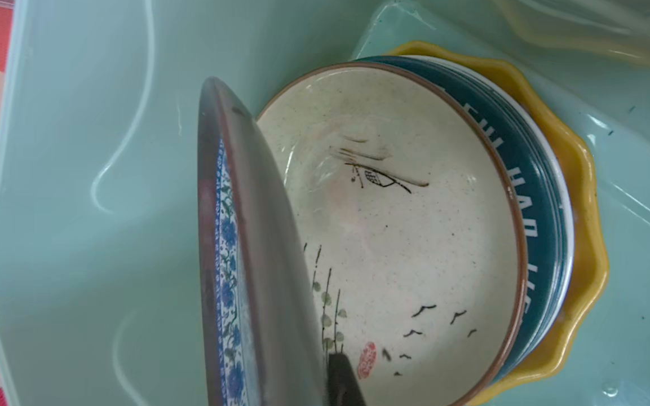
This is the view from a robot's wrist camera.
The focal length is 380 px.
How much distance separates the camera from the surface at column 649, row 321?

About 19.5cm.

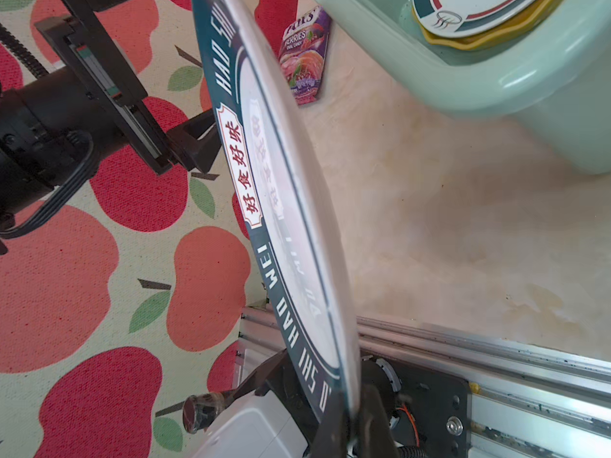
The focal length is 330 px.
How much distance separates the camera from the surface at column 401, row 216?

About 35.0cm.

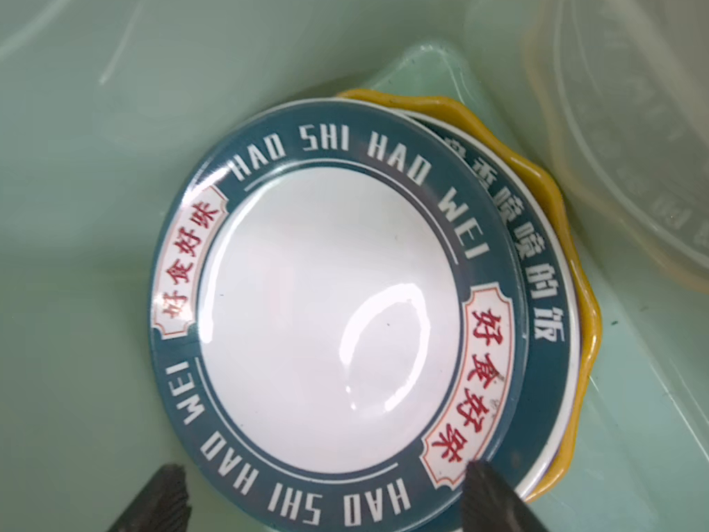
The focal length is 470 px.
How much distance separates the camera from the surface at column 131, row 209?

About 23.3cm.

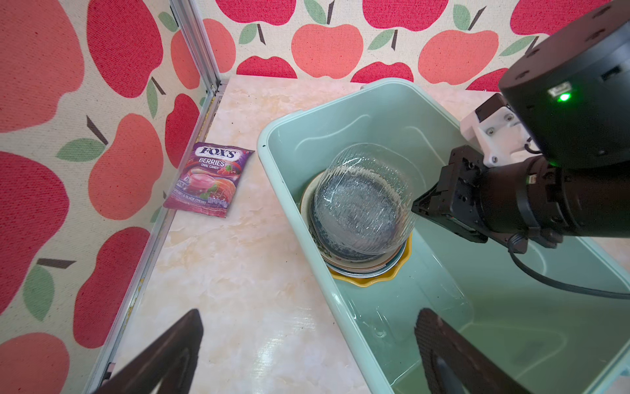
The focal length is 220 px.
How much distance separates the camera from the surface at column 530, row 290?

About 27.1cm.

